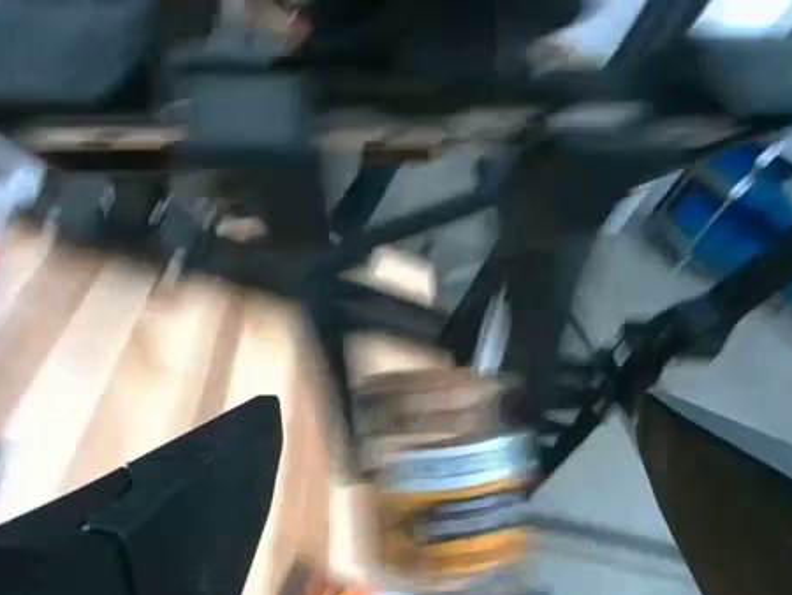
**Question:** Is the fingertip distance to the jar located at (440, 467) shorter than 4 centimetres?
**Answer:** Yes.

